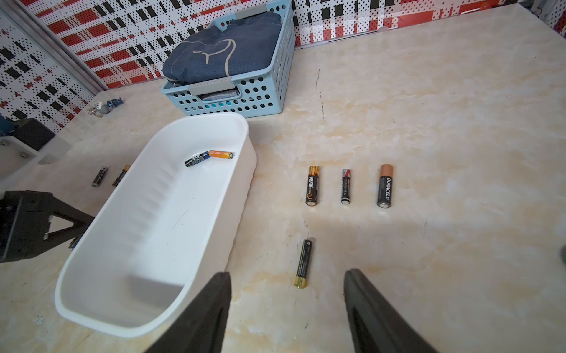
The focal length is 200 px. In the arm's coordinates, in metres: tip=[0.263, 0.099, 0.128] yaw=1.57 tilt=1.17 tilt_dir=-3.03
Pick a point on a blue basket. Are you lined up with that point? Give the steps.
Blue basket: pixel (260, 85)
Spot straight below the gripper: (318, 317)
Offset right in the image ≈ -0.054 m
Offset up in the image ≈ 0.280 m
Image right, in the arm's axes = (cos(yaw), sin(yaw)) = (cos(1.57), sin(1.57)) = (0.001, 1.000)
Image up, in the arm's axes = (-sin(yaw), cos(yaw)) = (-1.000, 0.001)
Move = offset right × image right + offset up × image up = -0.054 × (0.001, 1.000) + 0.280 × (-1.000, 0.001) = (-0.280, -0.054) m
Goal = tip + move = (0.263, 0.099) + (-0.280, -0.054) = (-0.017, 0.045) m
Distance to move = √((-0.280)² + (-0.054)²) = 0.285 m
Lined up (within 0.02 m)? 0.285 ≥ 0.02, so no
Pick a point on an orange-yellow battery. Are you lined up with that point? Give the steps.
Orange-yellow battery: pixel (215, 153)
Spot straight below the gripper: (318, 317)
Offset right in the image ≈ -0.147 m
Offset up in the image ≈ 0.212 m
Image right, in the arm's axes = (cos(yaw), sin(yaw)) = (cos(1.57), sin(1.57)) = (0.001, 1.000)
Image up, in the arm's axes = (-sin(yaw), cos(yaw)) = (-1.000, 0.001)
Move = offset right × image right + offset up × image up = -0.147 × (0.001, 1.000) + 0.212 × (-1.000, 0.001) = (-0.212, -0.147) m
Goal = tip + move = (0.263, 0.099) + (-0.212, -0.147) = (0.051, -0.048) m
Distance to move = √((-0.212)² + (-0.147)²) = 0.258 m
Lined up (within 0.02 m)? 0.258 ≥ 0.02, so no
